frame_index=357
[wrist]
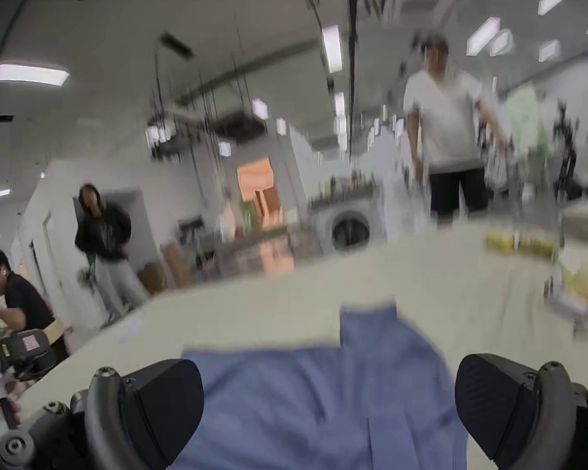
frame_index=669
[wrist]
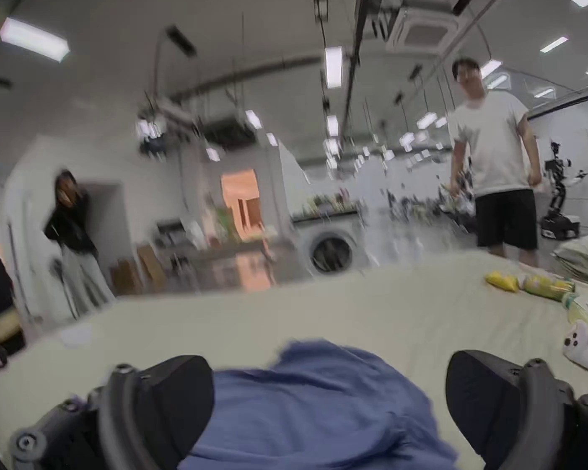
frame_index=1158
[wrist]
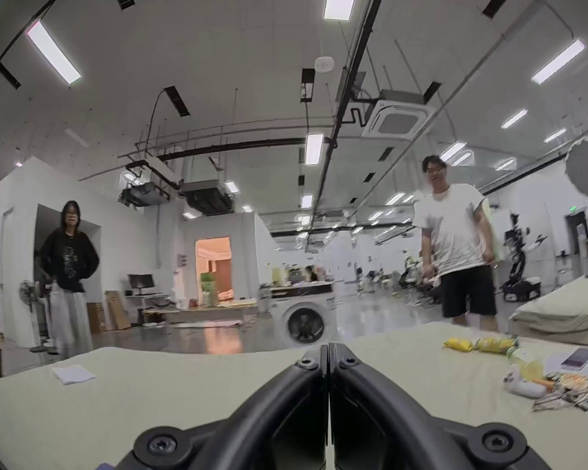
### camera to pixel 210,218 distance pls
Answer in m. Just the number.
7.336

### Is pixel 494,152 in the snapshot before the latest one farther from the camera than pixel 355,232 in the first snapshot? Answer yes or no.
No

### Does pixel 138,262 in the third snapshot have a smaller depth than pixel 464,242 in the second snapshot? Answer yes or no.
No

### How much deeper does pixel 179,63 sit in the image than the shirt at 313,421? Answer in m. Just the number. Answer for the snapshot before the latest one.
4.565

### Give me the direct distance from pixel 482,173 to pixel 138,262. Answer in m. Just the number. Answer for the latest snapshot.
13.359

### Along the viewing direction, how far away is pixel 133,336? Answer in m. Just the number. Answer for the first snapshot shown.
0.810

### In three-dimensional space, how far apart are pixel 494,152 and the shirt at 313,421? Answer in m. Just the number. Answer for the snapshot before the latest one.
1.614

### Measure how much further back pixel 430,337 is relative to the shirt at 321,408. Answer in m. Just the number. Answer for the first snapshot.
0.062

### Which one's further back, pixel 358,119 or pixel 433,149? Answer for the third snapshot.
pixel 433,149

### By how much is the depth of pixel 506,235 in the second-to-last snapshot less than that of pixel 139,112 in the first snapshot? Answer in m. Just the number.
4.875

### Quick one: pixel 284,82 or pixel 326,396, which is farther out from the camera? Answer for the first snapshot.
pixel 284,82

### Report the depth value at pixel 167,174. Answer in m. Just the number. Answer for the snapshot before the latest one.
6.282

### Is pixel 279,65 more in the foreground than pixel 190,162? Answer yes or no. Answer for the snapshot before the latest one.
Yes

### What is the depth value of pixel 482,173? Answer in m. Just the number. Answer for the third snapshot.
8.148

